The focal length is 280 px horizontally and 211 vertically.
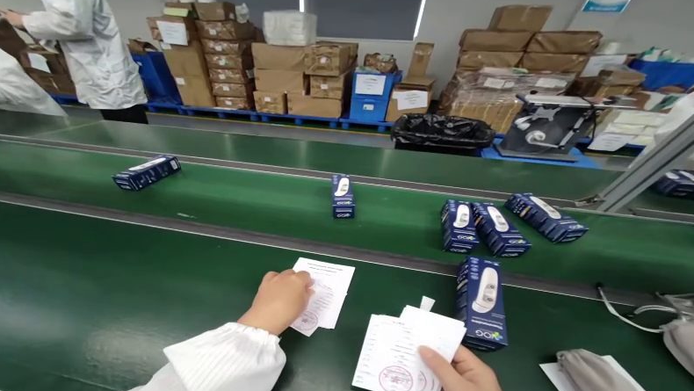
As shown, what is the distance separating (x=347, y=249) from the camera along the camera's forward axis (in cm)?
48.7

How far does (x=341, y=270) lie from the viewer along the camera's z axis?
449 mm

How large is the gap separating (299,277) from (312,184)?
1.359 ft

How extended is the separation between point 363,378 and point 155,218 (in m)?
0.536

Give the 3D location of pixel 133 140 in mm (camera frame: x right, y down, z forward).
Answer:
(-1397, -463, 1849)

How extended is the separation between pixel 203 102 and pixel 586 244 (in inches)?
167.88

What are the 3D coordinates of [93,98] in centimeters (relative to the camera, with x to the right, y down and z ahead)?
(-141.4, -70.2, 162.7)

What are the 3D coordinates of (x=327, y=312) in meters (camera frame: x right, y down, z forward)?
(-0.028, 0.225, 0.368)

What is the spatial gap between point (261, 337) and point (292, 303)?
0.067m

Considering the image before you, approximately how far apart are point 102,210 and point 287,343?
0.564 metres

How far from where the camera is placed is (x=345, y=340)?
0.333m

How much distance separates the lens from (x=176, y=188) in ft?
2.286

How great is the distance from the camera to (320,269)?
0.448 meters

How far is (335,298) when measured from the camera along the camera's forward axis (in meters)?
0.392

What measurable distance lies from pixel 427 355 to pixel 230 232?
429 mm

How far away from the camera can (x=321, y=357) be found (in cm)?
31.2

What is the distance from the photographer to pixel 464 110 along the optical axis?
3.352 metres

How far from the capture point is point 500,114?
127.79 inches
